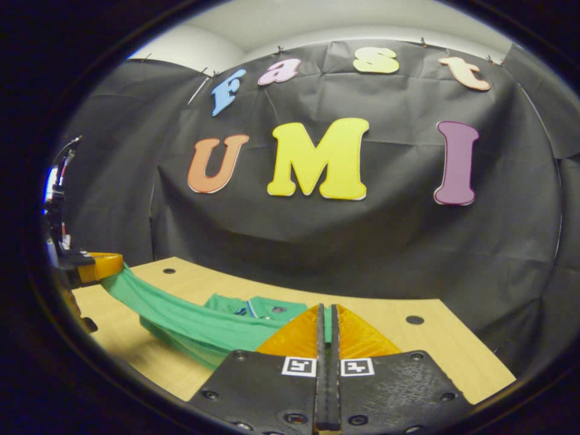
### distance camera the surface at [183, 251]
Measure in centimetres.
84 cm

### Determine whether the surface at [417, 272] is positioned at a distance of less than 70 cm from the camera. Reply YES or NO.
YES

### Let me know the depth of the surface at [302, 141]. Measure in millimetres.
634 mm

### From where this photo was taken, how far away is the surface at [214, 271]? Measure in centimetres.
73 cm

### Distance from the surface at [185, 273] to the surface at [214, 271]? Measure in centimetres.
13 cm

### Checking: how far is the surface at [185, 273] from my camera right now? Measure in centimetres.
66 cm

